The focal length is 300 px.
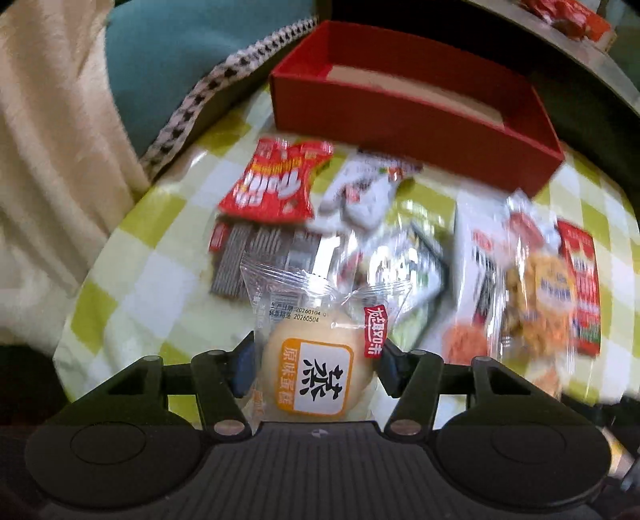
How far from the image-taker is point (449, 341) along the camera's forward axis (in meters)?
0.177

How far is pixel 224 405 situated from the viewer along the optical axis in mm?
68

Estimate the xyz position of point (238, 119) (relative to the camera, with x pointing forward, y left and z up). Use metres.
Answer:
(0.292, 0.088, 0.167)

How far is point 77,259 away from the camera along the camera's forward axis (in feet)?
0.708

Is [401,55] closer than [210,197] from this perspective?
No

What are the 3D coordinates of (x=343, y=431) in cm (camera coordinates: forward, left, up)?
(6.1, -0.6, -3.6)

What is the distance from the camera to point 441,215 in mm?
247

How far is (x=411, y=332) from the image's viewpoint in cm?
20.8

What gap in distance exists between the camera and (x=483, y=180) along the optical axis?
0.258m

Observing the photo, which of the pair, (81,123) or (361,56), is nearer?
(81,123)

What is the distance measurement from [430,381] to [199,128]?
0.298 meters

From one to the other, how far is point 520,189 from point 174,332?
1.133 ft

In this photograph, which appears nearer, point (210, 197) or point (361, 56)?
point (210, 197)

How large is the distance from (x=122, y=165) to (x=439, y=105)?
277 mm

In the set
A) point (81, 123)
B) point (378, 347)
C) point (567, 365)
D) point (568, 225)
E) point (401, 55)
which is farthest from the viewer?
point (401, 55)

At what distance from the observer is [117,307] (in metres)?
0.214

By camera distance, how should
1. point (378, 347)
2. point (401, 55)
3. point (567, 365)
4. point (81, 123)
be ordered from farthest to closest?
point (401, 55)
point (567, 365)
point (81, 123)
point (378, 347)

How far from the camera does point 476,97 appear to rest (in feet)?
1.070

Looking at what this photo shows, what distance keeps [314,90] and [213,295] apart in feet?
0.638

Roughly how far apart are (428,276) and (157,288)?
215 mm

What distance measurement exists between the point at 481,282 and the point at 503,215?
0.317ft

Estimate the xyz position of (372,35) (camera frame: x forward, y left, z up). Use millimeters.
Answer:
(299, -70, 309)

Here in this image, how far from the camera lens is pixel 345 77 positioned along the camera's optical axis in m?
0.335
